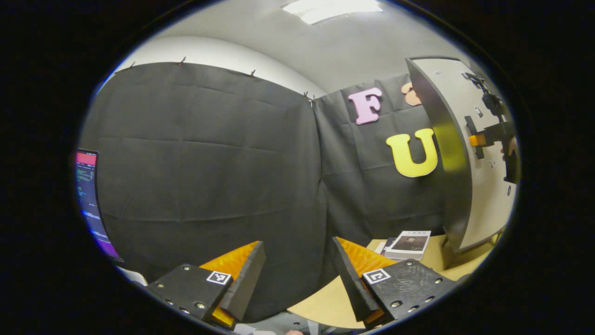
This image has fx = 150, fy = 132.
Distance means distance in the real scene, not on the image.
A straight line from pixel 170,158 to pixel 348,93 would be 136cm long.
From the viewpoint of this photo, pixel 303,77 is 205cm away.
In camera coordinates, pixel 209,236 has a depth of 48cm.
Taking pixel 170,158 as the reference, pixel 312,107 is farther away by 87cm.
The distance from the camera to pixel 372,229 comes out to 87cm.
In the real scene, pixel 303,77 and pixel 372,229 are separated by 256cm, point to point.
